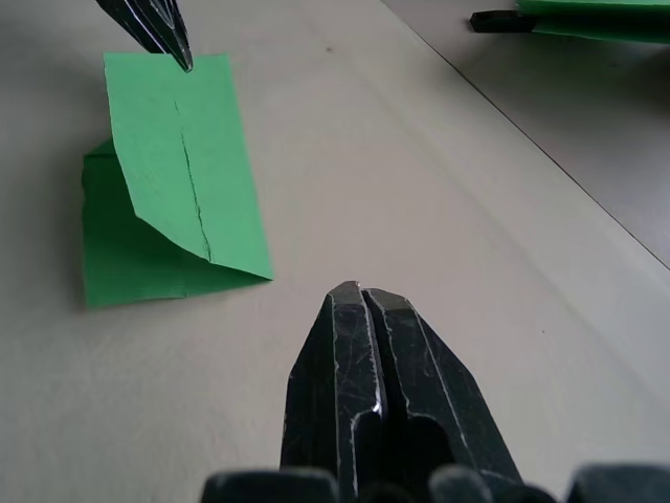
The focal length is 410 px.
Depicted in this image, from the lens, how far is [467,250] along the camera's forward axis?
0.175 meters

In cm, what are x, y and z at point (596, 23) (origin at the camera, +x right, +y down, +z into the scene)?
(14.1, -12.1, 21.8)

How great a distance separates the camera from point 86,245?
0.522ft

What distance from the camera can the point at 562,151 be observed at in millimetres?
210

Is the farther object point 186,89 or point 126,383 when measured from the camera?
point 186,89

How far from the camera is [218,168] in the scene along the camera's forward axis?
181mm

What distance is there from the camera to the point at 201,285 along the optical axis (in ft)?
0.515

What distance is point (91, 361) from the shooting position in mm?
141

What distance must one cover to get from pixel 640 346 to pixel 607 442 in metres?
0.044

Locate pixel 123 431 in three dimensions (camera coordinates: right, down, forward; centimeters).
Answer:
(-6.9, 5.9, 13.2)

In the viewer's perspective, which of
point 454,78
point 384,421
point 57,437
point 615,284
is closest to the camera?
point 384,421

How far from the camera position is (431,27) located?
0.822 ft

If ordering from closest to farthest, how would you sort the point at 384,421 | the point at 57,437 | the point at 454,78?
the point at 384,421 < the point at 57,437 < the point at 454,78

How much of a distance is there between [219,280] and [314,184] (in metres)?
0.059

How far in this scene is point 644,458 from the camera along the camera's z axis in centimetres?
14.3

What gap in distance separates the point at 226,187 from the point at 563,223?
0.154 metres

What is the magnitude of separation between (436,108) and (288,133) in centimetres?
8.1

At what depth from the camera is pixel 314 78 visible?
0.216 metres

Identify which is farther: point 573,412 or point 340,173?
point 340,173

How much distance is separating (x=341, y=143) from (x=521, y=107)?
0.106m

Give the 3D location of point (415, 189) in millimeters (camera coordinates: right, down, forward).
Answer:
(37, -27, 189)

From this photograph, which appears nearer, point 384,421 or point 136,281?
point 384,421

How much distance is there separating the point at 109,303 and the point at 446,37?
23.3 centimetres
